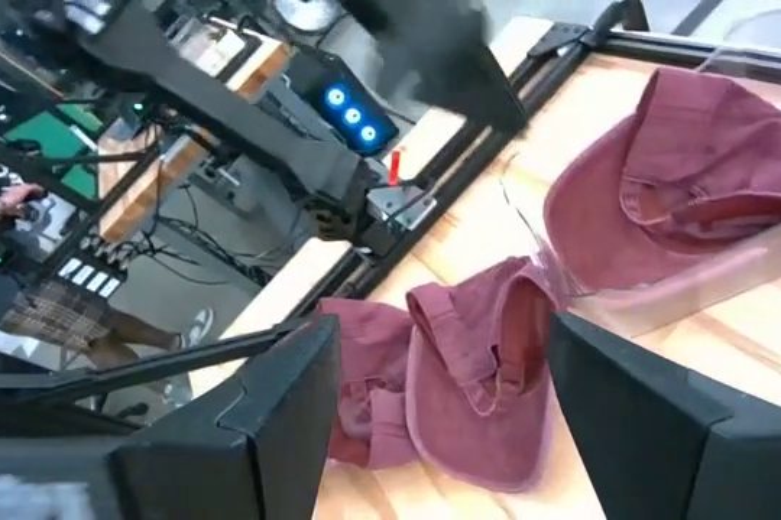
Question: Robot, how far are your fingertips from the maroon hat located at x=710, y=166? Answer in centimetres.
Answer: Measured from the fingertips, the maroon hat located at x=710, y=166 is 40.3 cm away.

